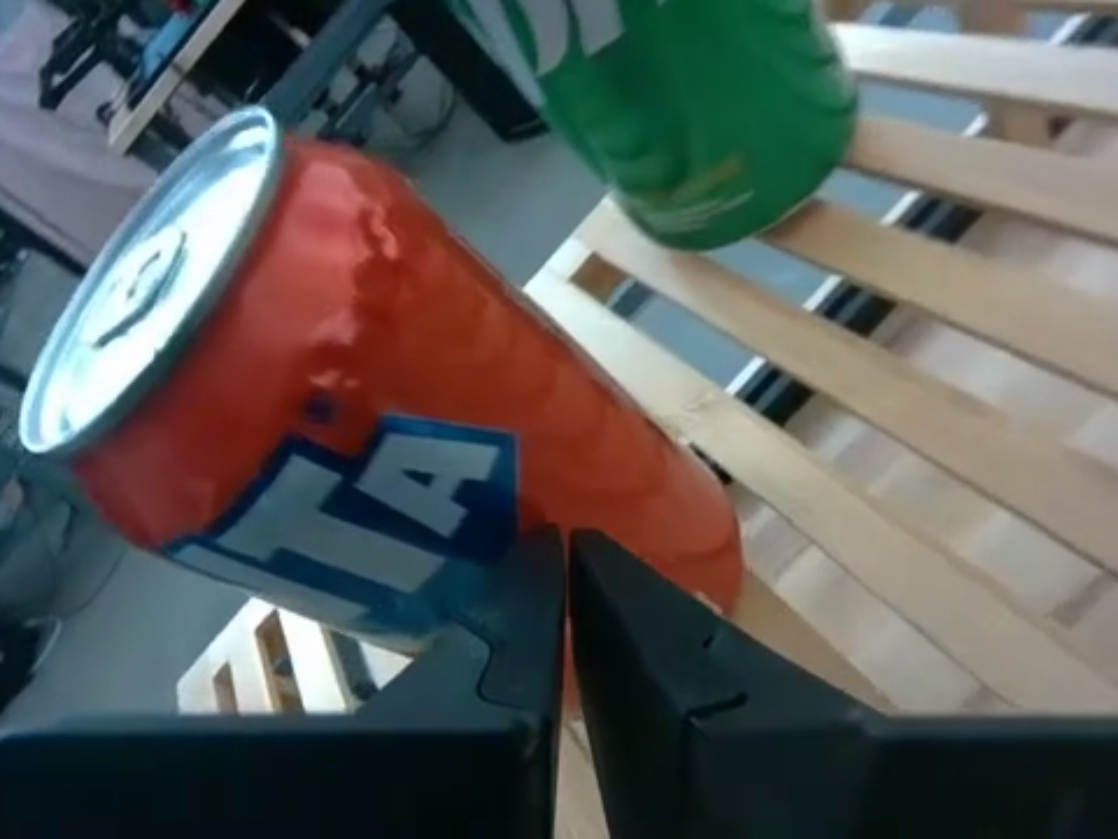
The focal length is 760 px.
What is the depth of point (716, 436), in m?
0.179
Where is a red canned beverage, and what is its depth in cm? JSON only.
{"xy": [315, 406], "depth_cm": 9.5}
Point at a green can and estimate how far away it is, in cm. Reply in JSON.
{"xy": [692, 92], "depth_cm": 16.0}
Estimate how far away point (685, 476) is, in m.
0.142
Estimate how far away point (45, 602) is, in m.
3.064
